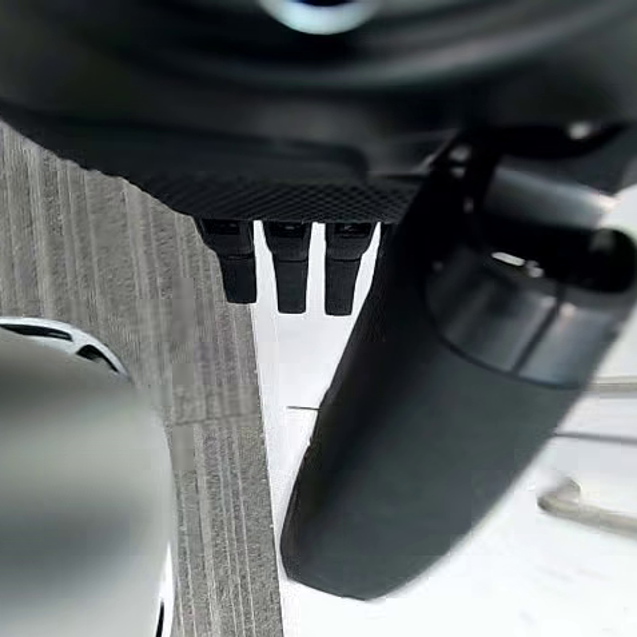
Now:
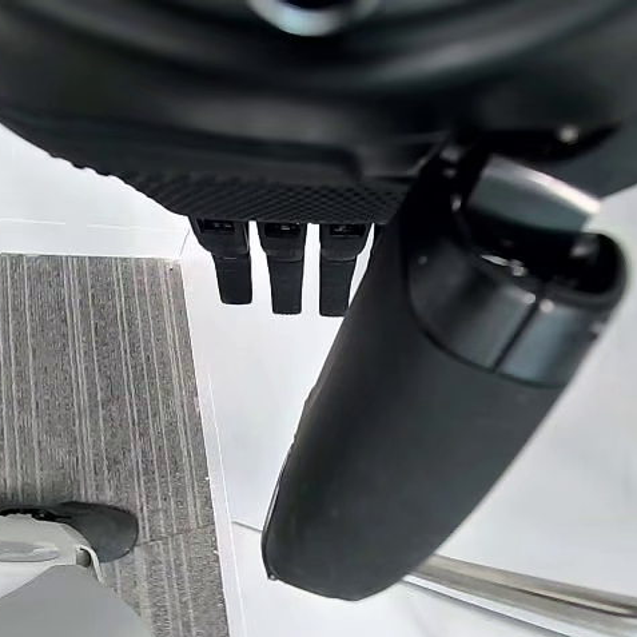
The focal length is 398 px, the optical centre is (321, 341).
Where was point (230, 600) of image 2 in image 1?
[274, 477]
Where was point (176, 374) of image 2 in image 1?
hidden
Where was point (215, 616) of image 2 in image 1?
[260, 488]
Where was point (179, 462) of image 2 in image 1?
[233, 352]
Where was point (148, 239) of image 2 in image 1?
hidden
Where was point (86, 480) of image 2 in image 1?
[148, 359]
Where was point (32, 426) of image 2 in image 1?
[98, 303]
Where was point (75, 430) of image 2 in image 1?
[138, 311]
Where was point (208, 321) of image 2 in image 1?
hidden
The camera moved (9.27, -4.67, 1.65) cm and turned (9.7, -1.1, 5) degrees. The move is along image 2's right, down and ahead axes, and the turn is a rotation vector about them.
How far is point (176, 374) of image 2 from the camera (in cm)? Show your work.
In image 1: hidden, so can't triangulate
Depth by eye ≈ 63.1 cm
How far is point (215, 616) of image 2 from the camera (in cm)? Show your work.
In image 1: (260, 488)
Lens distortion: small
Without the rotation = (260, 488) rotated by (-9.7, 1.1, -5) degrees = (280, 575)
Shift in x = 280 - 215 = 65 px
Pixels from centre = 280 - 321 = -41 px
Depth = (focal length · move right - pixels from centre · move ahead) / shift = (398 · 9.27 - (-41) · 1.65) / 65 = (3689.46 - (-67.65)) / 65 = 3757.11 / 65 = 57.8 cm
